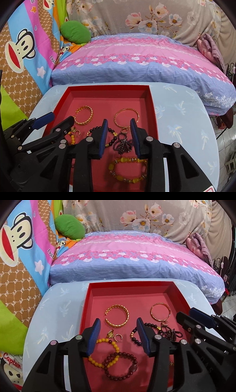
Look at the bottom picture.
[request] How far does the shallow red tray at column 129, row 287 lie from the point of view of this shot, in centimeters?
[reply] Roughly 23.8 cm.
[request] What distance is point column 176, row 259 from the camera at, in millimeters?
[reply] Roughly 412 mm.
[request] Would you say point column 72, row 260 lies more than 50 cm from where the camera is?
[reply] No.
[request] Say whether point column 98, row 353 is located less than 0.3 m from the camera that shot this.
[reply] Yes.
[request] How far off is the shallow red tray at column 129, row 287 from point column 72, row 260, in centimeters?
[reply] Roughly 30.2 cm.
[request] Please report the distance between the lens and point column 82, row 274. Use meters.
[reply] Roughly 0.335 m.
